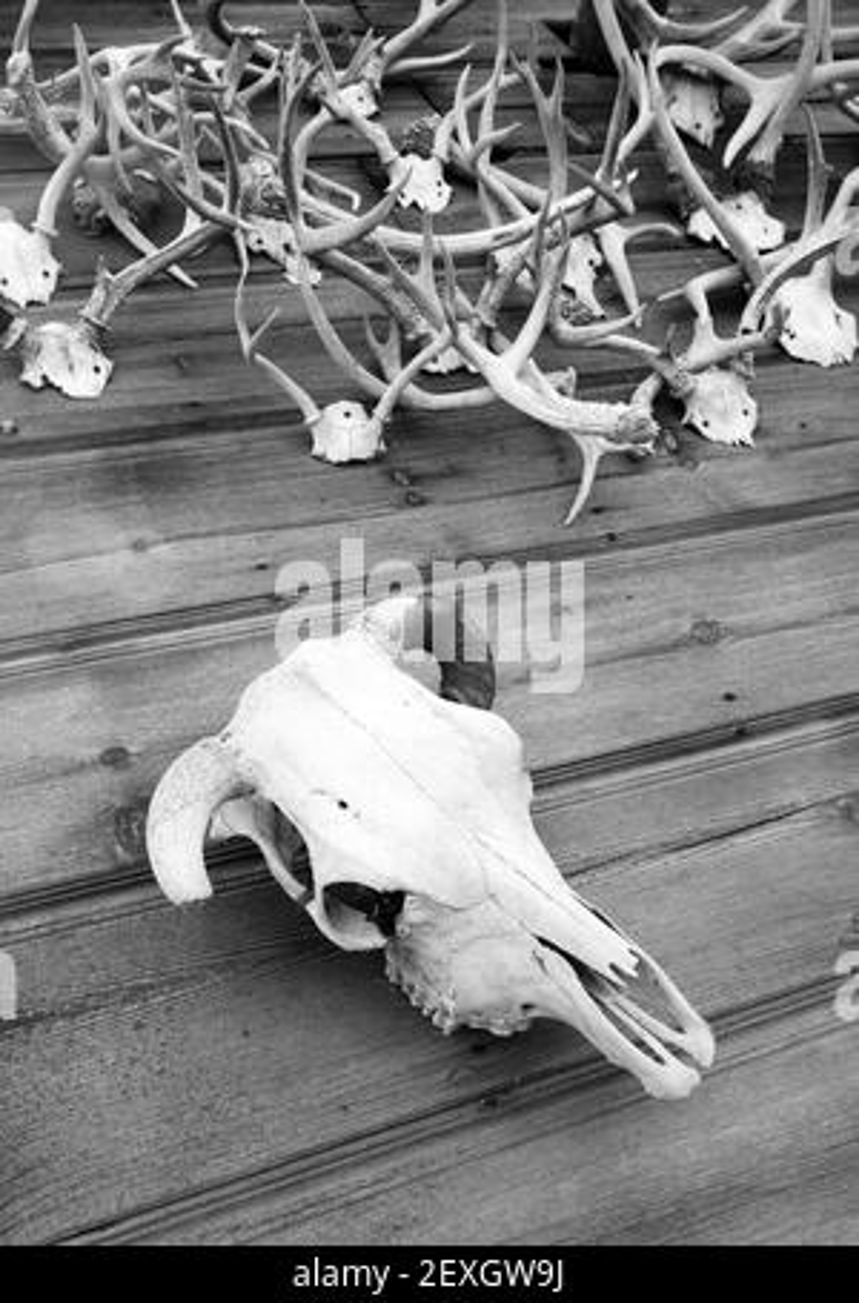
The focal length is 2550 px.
As the crow flies, the curved horn at (190, 817) to the animal skull at (416, 843) is 0.18 m.
By my estimate, the spot at (843, 425) is 2.71 m from the camera.
In this image, the depth of the curved horn at (190, 817) is roughly 1.88 m.
The spot at (67, 445) and the spot at (680, 937) differ in depth, and the closer of them is the spot at (680, 937).
